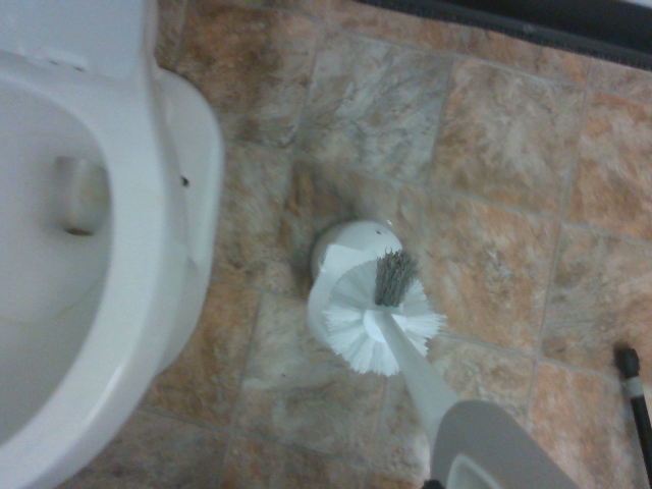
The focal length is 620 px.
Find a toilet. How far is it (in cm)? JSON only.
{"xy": [112, 152], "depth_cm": 50.8}
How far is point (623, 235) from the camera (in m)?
0.894
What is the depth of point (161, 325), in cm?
51.7
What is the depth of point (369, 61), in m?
0.911
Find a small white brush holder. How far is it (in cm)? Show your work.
Location: (354, 243)
Endpoints: (307, 311), (375, 223)
Span in pixels = sqrt((375 - 307)^2 + (311 - 223)^2) = 111 px
Real span: about 13.2 cm
Distance = focal length * real span / span in pixels = 620 * 13.2 / 111 = 73.7 cm
